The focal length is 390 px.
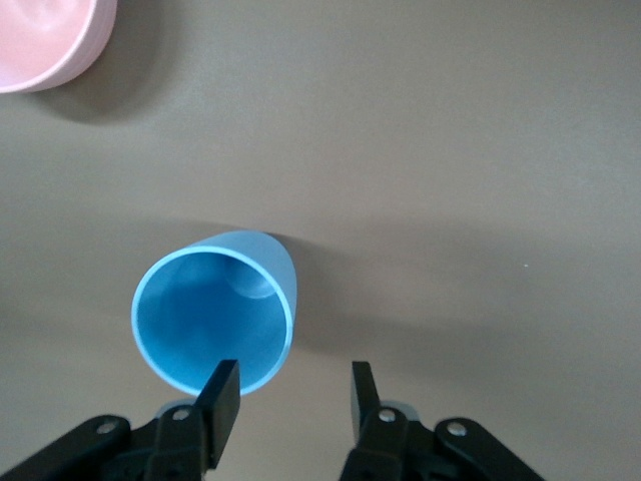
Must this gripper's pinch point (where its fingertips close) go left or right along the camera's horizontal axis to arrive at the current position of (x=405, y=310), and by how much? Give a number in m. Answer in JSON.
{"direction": "right", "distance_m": 0.073}

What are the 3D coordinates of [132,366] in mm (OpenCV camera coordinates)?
(-153, 100, 310)

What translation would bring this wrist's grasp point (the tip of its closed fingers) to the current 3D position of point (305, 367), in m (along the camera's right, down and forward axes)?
(-0.003, 0.039, 0.142)

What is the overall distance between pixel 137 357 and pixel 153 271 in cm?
16.2

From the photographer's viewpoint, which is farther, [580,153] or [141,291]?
[580,153]

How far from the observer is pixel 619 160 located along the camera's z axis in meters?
0.266

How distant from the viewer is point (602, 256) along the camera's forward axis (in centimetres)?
28.0

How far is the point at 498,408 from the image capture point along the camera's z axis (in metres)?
0.309

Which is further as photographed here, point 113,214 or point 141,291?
point 113,214

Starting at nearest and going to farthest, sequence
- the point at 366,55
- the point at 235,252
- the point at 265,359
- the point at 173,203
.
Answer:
1. the point at 235,252
2. the point at 265,359
3. the point at 366,55
4. the point at 173,203

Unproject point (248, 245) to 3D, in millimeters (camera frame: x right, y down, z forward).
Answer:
(-40, 2, 212)

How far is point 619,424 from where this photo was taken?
309 mm

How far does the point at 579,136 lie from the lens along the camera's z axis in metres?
0.263

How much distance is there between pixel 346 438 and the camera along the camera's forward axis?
318 mm

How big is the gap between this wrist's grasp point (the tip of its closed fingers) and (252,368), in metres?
0.056

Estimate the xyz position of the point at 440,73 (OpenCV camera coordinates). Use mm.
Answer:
(78, -112, 257)

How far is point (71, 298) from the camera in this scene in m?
0.299

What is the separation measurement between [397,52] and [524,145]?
10.8 centimetres

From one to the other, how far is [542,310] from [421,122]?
167 mm

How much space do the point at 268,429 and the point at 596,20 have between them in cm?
37.7

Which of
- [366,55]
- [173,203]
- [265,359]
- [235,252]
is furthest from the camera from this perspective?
[173,203]

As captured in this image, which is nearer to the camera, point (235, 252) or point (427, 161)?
point (235, 252)

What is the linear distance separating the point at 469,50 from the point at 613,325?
229 mm

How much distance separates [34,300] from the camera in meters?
0.301

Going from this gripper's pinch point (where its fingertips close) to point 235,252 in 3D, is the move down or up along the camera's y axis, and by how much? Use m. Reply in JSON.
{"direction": "up", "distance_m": 0.055}

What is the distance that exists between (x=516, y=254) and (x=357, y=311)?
0.124 metres

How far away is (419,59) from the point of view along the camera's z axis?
256 mm
